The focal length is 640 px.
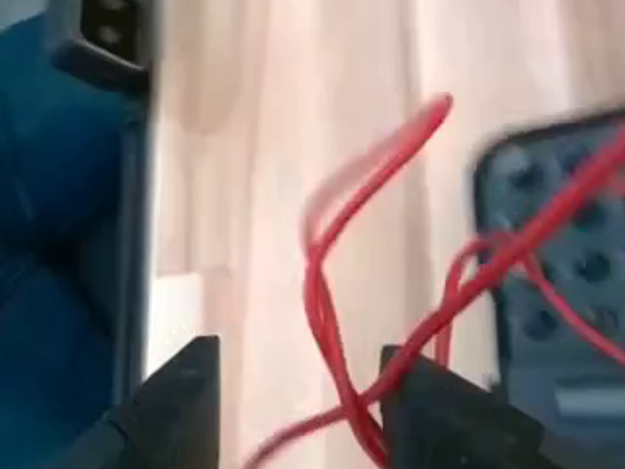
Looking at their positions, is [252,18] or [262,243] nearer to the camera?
[262,243]

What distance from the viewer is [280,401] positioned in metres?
0.245

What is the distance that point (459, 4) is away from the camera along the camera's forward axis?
23.9 cm

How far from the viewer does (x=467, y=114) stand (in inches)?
9.00

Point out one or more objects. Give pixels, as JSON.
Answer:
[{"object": "red cord", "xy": [329, 337]}]

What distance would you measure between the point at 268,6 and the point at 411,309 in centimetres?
15.6

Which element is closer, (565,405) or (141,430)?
(141,430)

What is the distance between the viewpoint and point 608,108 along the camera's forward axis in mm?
201

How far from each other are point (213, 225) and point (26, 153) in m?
0.433

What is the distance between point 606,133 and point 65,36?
9.15 inches

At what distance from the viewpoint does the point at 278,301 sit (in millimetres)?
256

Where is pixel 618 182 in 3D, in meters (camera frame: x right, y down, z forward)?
(0.083, -0.014, 0.184)

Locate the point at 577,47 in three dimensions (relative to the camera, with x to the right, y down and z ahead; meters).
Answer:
(0.083, -0.059, 0.213)

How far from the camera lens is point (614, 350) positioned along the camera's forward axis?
0.564 feet

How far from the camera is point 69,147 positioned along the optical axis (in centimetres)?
62.9

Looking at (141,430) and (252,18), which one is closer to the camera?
(141,430)

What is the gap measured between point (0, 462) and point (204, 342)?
0.554 m

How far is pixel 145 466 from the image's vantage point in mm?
61
